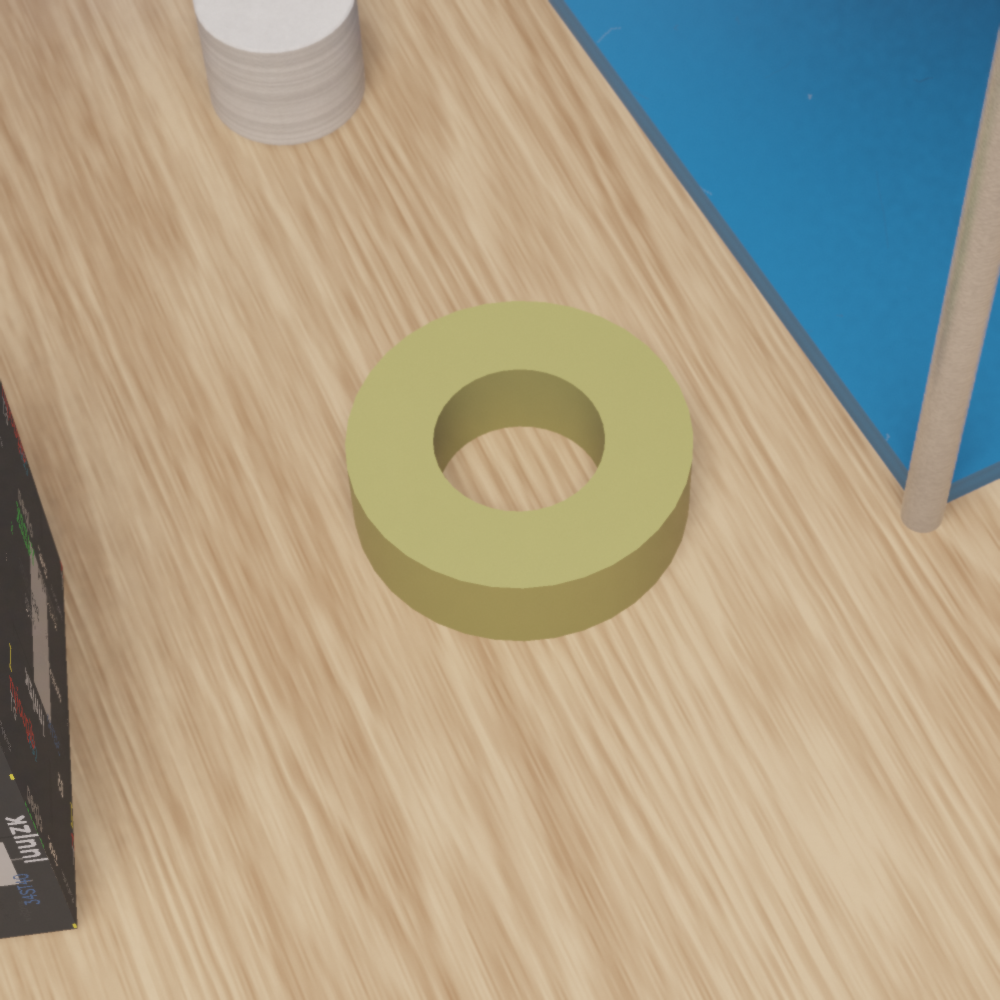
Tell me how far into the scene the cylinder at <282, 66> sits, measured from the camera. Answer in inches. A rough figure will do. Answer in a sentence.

The depth of the cylinder at <282, 66> is 20 inches.

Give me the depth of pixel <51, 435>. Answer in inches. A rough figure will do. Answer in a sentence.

From where the picture was taken, pixel <51, 435> is about 19 inches away.

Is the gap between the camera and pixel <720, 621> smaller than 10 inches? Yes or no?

No.

